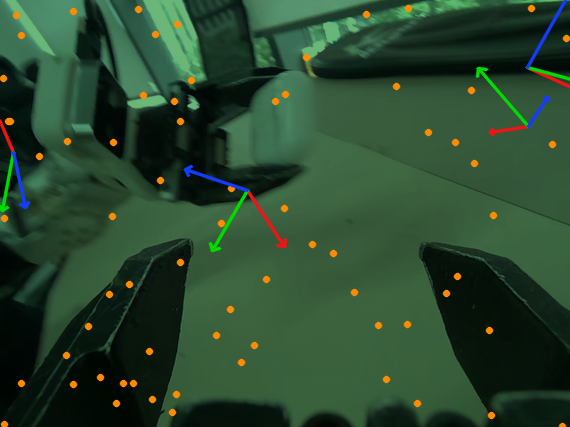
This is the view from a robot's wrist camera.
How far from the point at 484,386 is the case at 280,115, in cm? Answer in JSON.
{"value_cm": 15.7}
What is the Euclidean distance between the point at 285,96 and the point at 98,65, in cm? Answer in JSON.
{"value_cm": 9.4}
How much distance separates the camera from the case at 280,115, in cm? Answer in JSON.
{"value_cm": 19.3}
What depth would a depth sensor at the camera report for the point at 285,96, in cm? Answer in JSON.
{"value_cm": 19.4}
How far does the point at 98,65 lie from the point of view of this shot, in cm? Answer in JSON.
{"value_cm": 16.5}
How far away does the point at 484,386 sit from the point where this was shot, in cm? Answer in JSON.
{"value_cm": 7.5}
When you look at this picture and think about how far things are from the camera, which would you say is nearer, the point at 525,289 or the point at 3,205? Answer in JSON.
{"value": "point at 525,289"}
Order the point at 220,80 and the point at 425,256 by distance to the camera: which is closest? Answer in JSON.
{"value": "point at 425,256"}
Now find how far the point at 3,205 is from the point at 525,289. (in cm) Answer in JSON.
{"value_cm": 31.4}
